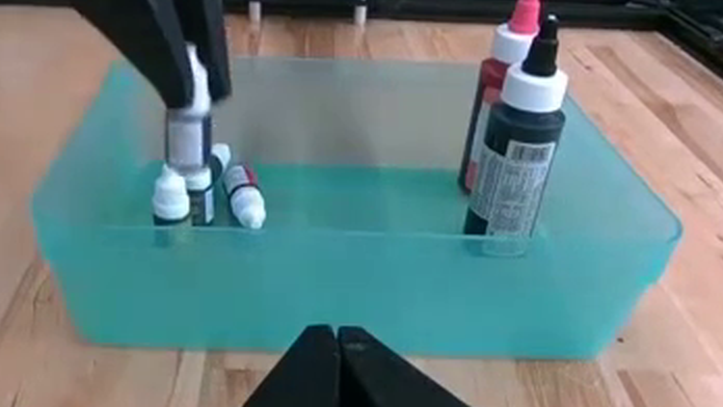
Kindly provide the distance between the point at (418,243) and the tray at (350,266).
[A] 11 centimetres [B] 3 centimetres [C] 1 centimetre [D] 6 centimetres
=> B
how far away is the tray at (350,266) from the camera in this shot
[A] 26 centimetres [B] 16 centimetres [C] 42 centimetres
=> A
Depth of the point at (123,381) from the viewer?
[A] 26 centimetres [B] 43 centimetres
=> A
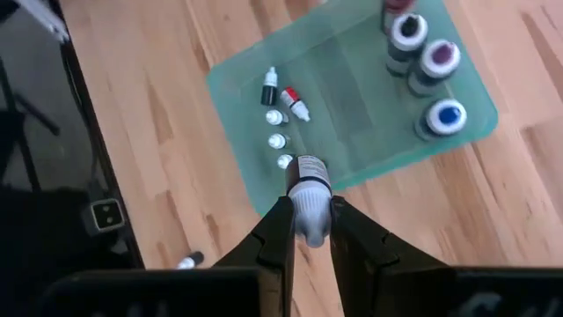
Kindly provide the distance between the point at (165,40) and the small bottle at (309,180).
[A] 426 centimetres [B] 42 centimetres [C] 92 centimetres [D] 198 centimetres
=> B
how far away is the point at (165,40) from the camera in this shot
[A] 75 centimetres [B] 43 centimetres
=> B
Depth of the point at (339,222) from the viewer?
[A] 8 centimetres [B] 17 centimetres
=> A
